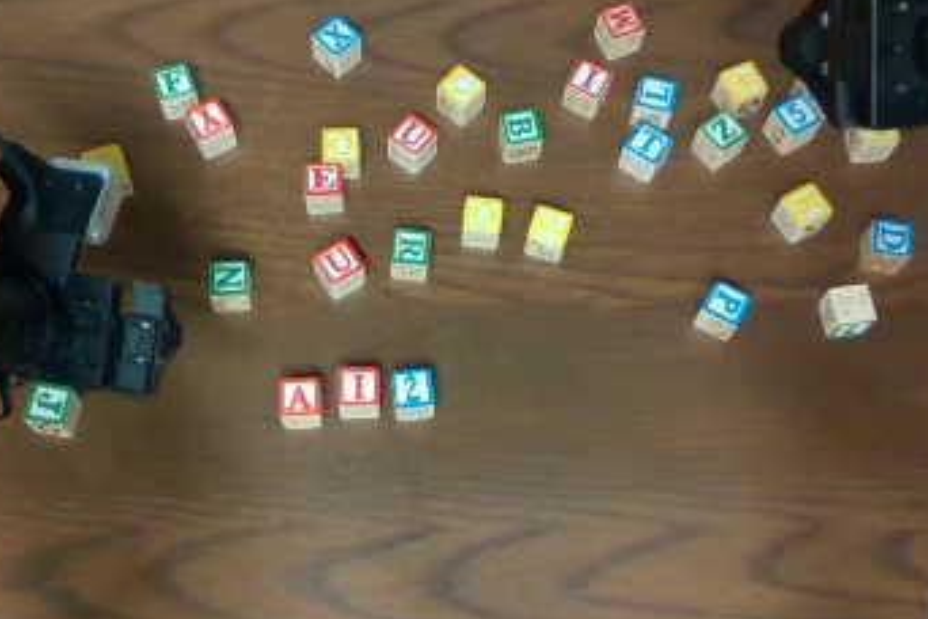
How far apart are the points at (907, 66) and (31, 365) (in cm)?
47.1
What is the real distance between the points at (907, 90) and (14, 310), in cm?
44.5
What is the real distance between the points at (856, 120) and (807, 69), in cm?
6.8
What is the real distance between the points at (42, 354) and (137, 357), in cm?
5.5
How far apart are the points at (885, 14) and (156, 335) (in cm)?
42.2
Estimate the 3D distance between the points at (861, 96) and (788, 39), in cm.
9.4
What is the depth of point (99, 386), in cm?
71.0
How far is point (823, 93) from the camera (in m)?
0.545
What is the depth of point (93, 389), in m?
0.707
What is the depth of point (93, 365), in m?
0.706
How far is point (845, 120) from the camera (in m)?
0.537
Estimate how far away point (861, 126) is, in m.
0.513
